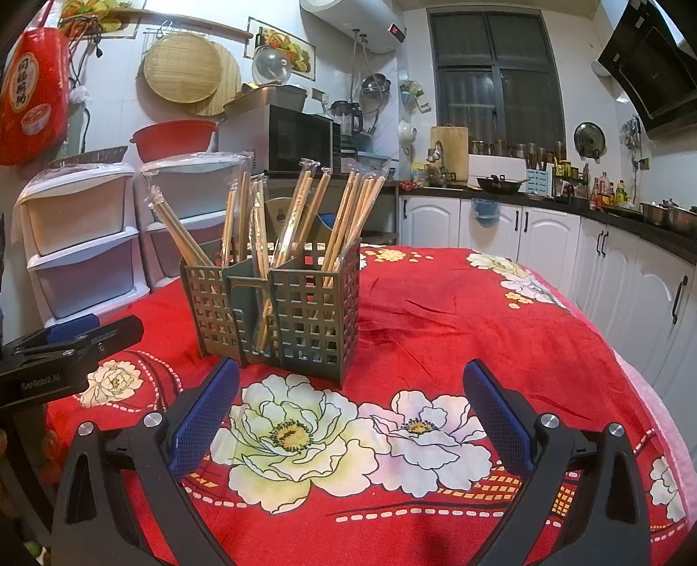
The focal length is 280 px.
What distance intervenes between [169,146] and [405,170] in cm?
186.8

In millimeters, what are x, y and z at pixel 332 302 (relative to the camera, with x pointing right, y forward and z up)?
(-13, 221, -15)

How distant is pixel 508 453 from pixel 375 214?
6.363 feet

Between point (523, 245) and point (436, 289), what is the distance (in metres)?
1.44

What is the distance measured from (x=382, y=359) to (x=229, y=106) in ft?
3.83

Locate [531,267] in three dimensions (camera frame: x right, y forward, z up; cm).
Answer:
(115.8, 148.2, 10.1)

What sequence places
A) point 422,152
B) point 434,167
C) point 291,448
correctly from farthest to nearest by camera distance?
1. point 422,152
2. point 434,167
3. point 291,448

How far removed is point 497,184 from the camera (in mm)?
1466

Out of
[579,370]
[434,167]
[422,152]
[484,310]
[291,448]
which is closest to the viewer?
[291,448]

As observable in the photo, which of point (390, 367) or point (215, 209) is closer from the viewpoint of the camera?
point (390, 367)

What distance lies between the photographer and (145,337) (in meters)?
0.30

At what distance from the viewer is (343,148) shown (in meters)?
1.24

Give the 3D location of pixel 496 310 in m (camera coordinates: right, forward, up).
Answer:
(0.203, 0.342, -0.038)

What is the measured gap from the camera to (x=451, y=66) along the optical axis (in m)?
1.82

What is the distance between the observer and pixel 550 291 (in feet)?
1.37

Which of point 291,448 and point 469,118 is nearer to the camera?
point 291,448

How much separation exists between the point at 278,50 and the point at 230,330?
153.6 cm

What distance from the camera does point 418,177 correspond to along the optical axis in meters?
2.11

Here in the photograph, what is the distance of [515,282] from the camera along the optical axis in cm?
45.3

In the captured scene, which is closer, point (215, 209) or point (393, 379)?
point (393, 379)

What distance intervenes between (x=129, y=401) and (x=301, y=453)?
18.3cm

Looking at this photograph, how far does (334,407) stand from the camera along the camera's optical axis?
8.30 inches

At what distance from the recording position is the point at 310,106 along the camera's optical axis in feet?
4.73
